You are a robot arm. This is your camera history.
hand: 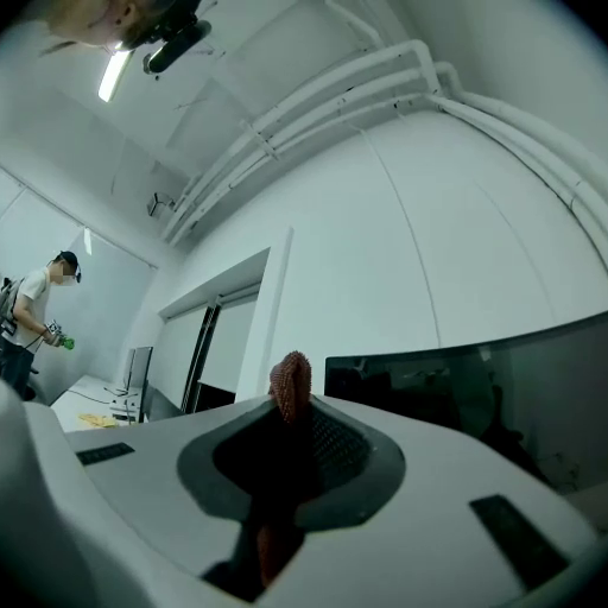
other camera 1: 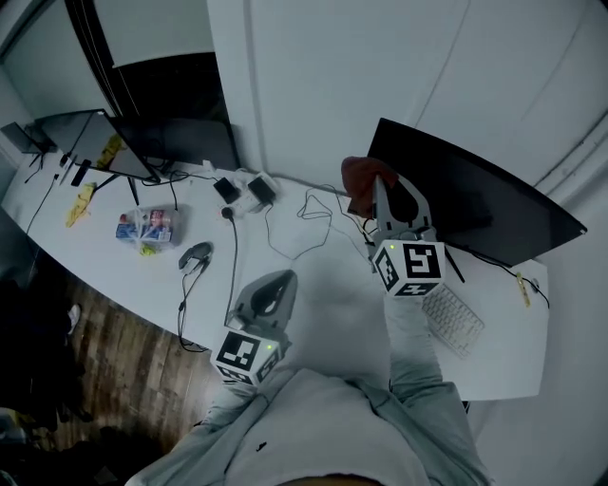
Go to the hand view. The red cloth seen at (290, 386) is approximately 22mm in width.
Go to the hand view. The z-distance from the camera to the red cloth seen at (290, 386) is 89mm.
